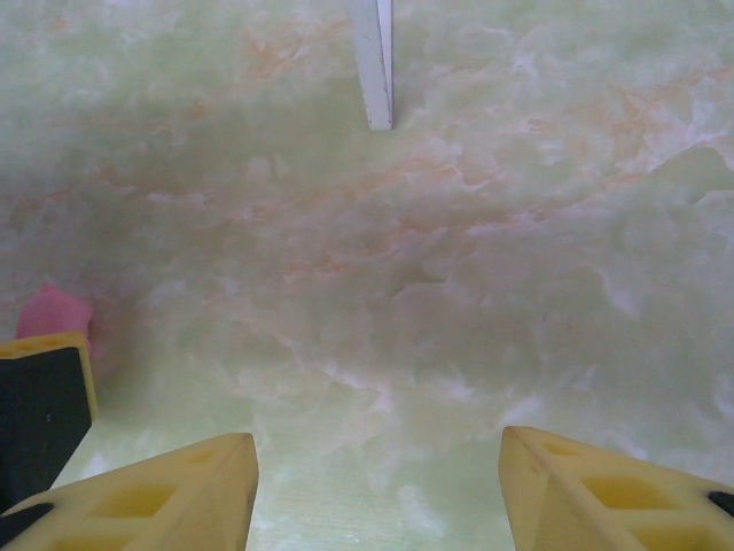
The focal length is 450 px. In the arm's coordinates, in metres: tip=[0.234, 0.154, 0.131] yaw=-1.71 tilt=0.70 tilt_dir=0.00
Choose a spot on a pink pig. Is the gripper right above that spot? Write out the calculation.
Pink pig: at (52, 310)
Going straight down, the gripper lands at: (409, 420)
Gap right in the picture ~ -0.169 m
Gap up in the picture ~ 0.054 m
Picture right, in the arm's axes = (cos(yaw), sin(yaw)) = (cos(-1.71), sin(-1.71)) = (-0.139, -0.990)
Picture up, in the arm's axes = (-sin(yaw), cos(yaw)) = (0.990, -0.139)
Move = gap right * picture right + gap up * picture up = -0.169 * (-0.139, -0.990) + 0.054 * (0.990, -0.139) = (0.077, 0.160) m
New position = tip + move = (0.234, 0.154) + (0.077, 0.160) = (0.311, 0.314) m
Distance to move = sqrt(0.077**2 + 0.160**2) = 0.178 m
Lined up (within 0.02 m)? 0.178 >= 0.02, so no
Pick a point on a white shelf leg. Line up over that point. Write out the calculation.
White shelf leg: at (375, 31)
Going straight down, the gripper lands at: (409, 420)
Gap right in the picture ~ -0.002 m
Gap up in the picture ~ 0.147 m
Picture right, in the arm's axes = (cos(yaw), sin(yaw)) = (cos(-1.71), sin(-1.71)) = (-0.139, -0.990)
Picture up, in the arm's axes = (-sin(yaw), cos(yaw)) = (0.990, -0.139)
Move = gap right * picture right + gap up * picture up = -0.002 * (-0.139, -0.990) + 0.147 * (0.990, -0.139) = (0.146, -0.018) m
New position = tip + move = (0.234, 0.154) + (0.146, -0.018) = (0.380, 0.136) m
Distance to move = sqrt(0.146**2 + (-0.018)**2) = 0.147 m
Lined up already (within 0.02 m)? 0.147 >= 0.02, so no
